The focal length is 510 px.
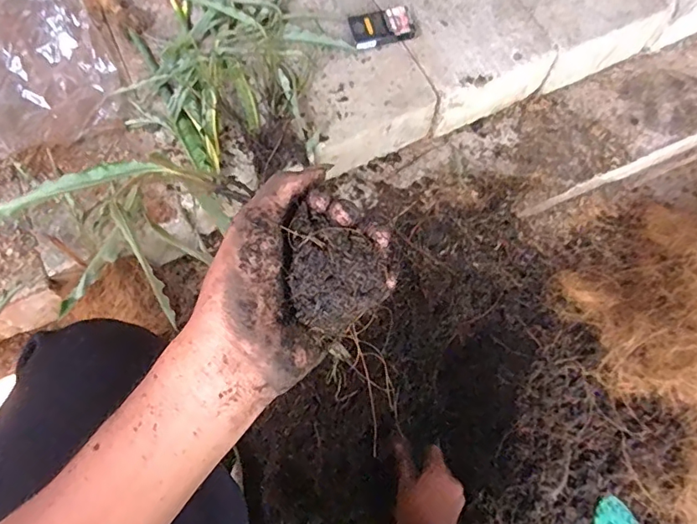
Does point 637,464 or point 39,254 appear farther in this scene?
point 637,464

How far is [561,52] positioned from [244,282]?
0.76m

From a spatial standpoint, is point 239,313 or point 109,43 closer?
point 239,313

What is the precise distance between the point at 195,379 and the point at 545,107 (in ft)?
2.69

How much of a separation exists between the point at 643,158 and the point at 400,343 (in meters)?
0.50

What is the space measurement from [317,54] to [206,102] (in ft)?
0.62

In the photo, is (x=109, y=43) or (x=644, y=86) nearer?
(x=109, y=43)

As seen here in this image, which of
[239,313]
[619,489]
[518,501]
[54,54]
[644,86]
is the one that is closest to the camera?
[239,313]

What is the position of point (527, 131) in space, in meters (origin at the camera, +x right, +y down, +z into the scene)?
(0.288, -0.213, 0.867)

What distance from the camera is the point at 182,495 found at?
0.840ft

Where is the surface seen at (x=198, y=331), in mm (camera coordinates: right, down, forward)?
(-72, 33, 241)

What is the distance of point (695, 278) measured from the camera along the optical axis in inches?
29.59

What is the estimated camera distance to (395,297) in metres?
0.75

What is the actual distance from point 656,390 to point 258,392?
700 mm

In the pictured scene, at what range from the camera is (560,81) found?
34.99 inches

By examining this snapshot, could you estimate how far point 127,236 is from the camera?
1.587 feet

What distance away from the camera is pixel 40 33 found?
2.599 feet

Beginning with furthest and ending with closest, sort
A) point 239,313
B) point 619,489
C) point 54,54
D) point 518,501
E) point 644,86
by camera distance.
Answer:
point 644,86 > point 54,54 > point 619,489 > point 518,501 > point 239,313

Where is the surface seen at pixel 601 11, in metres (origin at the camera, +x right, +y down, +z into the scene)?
(0.387, -0.386, 0.832)

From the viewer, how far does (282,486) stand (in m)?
0.67

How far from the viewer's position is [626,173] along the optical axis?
0.86 meters

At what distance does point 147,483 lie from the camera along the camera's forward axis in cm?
24.3

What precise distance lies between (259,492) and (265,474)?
0.03 m
